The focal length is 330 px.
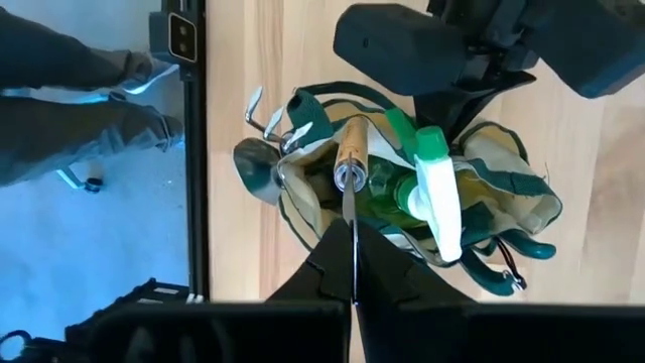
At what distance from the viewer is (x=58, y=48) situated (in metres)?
0.892

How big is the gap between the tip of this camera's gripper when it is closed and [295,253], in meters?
0.304

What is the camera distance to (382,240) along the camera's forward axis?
0.088m

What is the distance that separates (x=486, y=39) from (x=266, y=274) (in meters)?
0.347

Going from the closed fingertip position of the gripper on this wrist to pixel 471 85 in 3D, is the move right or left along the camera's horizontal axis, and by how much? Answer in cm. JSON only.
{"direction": "right", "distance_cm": 7.6}

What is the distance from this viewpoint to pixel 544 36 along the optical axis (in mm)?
155

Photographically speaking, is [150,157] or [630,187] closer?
[630,187]

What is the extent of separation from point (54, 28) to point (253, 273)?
62.46 inches

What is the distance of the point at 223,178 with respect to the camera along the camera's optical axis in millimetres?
408

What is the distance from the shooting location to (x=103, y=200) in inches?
56.32

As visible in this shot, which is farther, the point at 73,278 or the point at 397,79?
the point at 73,278

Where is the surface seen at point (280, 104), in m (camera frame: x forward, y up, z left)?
(0.380, 0.088, 0.047)

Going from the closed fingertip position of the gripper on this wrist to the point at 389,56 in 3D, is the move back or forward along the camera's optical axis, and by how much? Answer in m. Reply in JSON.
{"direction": "forward", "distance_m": 0.039}

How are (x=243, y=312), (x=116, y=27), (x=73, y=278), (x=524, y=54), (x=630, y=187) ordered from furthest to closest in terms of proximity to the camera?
(x=73, y=278)
(x=116, y=27)
(x=630, y=187)
(x=524, y=54)
(x=243, y=312)

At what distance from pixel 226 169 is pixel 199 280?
15.4 cm

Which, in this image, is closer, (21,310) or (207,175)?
(207,175)

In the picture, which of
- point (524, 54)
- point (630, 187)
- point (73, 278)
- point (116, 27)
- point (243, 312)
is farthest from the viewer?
point (73, 278)

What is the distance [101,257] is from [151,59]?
3.028 ft

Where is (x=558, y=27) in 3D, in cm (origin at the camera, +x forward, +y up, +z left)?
(15.1, 7.1, -11.0)

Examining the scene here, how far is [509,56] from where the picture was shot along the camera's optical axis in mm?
188

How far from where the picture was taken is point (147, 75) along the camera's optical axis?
1.214 meters

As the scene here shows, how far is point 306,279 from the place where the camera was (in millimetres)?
66

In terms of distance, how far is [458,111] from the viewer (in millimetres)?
211

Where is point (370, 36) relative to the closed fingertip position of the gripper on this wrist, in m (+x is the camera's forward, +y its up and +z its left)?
(0.045, 0.086, -0.013)

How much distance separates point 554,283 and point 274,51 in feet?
1.310

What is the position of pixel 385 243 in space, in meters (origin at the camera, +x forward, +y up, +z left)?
(0.085, -0.016, -0.017)

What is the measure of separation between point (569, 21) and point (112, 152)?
45.73 inches
